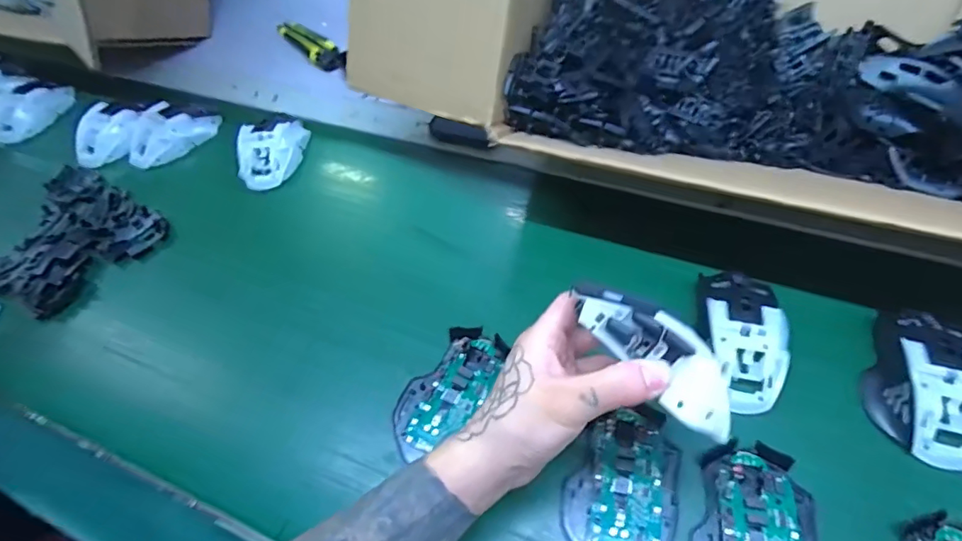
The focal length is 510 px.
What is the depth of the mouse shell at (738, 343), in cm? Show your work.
Edge pixels: (718, 272), (773, 407)
True span ~ 11.2 cm
Apparent span = sqrt((773 - 718)**2 + (407 - 272)**2) = 146 px
Distance from the camera = focal length * true span / apparent span = 510 * 11.2 / 146 = 39.1 cm
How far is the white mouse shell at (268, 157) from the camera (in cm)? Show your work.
Edge pixels: (273, 116), (273, 188)
True span ~ 8.2 cm
Apparent span = 188 - 116 = 72 px
Distance from the camera = focal length * true span / apparent span = 510 * 8.2 / 72 = 58.1 cm
